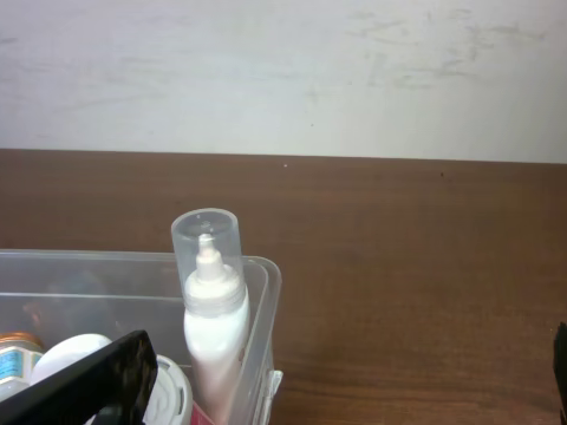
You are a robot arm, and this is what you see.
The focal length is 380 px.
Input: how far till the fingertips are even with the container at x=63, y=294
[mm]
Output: About 133 mm.
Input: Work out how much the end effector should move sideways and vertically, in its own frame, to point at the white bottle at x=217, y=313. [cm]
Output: Go 5.9 cm left and 5.1 cm down.
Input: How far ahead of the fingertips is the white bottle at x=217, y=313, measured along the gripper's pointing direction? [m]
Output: Something like 0.075 m.
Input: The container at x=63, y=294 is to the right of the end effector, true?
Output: Nope.
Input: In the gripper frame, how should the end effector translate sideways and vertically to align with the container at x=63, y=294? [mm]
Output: Move 184 mm left and 84 mm down.
